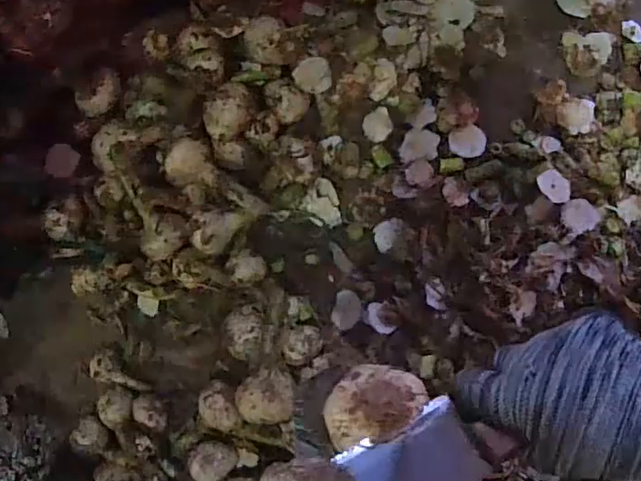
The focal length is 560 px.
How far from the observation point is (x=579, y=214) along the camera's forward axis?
49.8 cm

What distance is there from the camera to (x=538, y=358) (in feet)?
0.89

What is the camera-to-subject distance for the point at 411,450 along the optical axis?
0.901ft

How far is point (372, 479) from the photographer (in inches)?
10.38

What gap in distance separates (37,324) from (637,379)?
73.1cm

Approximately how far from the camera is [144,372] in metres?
0.65

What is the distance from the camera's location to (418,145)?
56.9cm

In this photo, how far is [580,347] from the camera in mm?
268

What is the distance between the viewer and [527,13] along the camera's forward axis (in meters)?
0.55

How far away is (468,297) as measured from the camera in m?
0.52

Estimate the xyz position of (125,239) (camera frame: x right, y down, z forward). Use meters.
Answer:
(-0.207, -0.005, 0.568)

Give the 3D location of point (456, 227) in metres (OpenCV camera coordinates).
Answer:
(0.136, -0.014, 0.552)

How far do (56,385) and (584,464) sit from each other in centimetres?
68.0

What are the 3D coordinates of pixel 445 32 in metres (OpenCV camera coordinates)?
(0.123, -0.226, 0.562)
